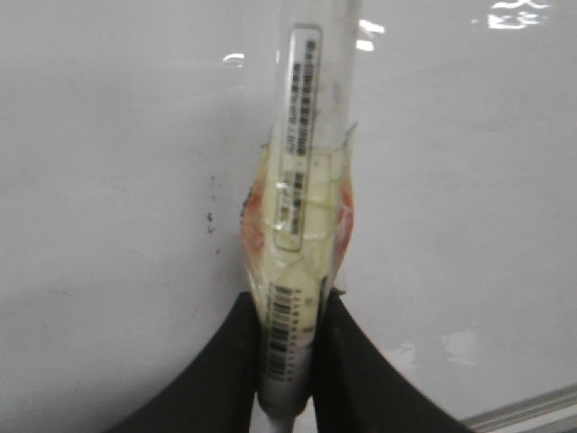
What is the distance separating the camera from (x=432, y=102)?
0.151 meters

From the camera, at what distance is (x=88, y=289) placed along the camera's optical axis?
0.145 metres

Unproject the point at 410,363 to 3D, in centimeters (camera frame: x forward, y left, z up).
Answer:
(17.4, -4.7, -6.4)

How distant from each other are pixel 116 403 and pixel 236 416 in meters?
0.110

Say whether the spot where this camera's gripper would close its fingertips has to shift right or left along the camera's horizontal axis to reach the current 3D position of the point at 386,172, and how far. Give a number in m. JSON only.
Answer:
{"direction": "right", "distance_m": 0.034}

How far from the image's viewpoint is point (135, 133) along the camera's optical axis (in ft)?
0.448

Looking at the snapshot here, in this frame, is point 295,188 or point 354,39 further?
point 354,39

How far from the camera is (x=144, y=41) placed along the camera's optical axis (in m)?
0.132

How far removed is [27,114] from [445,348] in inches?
6.56

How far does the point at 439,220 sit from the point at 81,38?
5.13 inches

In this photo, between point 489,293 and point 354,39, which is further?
point 489,293

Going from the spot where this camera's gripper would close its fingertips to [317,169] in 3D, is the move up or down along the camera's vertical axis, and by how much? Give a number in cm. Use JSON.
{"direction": "up", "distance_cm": 3.9}

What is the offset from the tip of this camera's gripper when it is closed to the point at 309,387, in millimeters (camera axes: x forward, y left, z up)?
(-13, -5, -10)

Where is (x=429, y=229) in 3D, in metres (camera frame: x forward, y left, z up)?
(0.162, -0.051, -0.011)

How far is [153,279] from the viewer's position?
14.7cm

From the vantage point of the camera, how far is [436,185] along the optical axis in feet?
0.520

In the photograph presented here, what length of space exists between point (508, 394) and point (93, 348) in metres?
0.164

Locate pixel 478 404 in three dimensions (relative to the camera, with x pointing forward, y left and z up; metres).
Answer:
(0.185, -0.078, -0.085)

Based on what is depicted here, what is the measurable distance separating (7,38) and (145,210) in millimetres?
61

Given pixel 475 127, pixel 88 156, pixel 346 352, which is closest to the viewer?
pixel 346 352

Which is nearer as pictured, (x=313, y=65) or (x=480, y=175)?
(x=313, y=65)

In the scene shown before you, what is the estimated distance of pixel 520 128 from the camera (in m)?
0.159

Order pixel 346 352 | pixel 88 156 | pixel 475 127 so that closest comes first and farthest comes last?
pixel 346 352
pixel 88 156
pixel 475 127

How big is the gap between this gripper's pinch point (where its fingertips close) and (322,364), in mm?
23

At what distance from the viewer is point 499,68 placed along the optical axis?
153mm

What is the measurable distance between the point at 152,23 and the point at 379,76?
72 millimetres

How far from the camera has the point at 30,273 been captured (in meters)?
0.141
